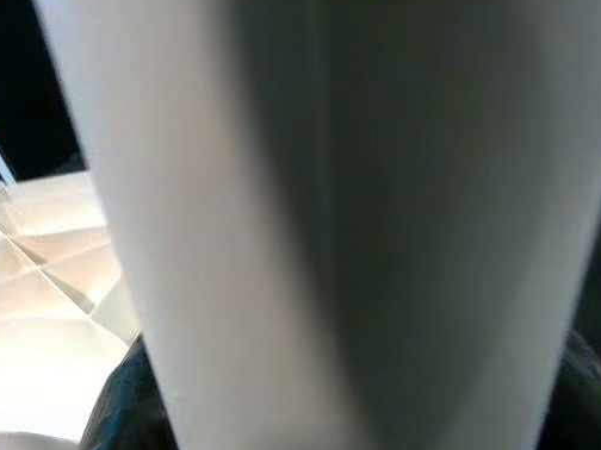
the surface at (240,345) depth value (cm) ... 5.5
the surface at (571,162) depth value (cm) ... 5.7
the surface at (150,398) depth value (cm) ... 6.3
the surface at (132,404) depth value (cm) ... 6.2
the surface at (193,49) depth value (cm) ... 4.5
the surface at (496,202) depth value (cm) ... 5.2
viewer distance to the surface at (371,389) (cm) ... 5.6
